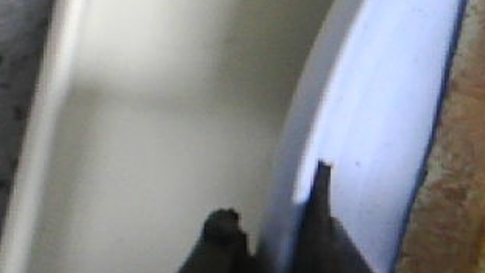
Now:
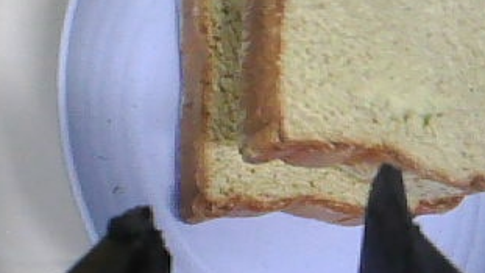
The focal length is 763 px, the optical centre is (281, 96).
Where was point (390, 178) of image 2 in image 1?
on the gripper
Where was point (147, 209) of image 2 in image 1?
on the gripper
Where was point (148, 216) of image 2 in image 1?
on the gripper
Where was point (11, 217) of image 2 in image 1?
out of view
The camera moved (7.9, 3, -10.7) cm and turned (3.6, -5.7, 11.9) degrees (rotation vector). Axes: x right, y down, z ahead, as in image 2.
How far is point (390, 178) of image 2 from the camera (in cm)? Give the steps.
Same point in image 1: it moves with the camera, so can't triangulate
Estimated depth ≈ 13.1 cm
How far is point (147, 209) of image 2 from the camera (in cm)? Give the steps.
Same point in image 1: it moves with the camera, so can't triangulate
Estimated depth ≈ 11.3 cm
